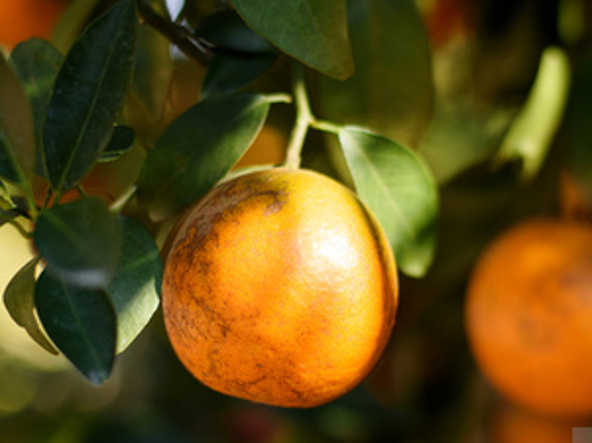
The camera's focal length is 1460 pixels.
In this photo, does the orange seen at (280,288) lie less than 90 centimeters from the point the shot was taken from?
yes

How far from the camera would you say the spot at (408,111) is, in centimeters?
52.5 centimeters

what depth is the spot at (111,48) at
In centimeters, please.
41.3 centimeters

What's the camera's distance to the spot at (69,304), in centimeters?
38.9 centimeters

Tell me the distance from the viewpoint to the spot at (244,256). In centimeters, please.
41.4 centimeters

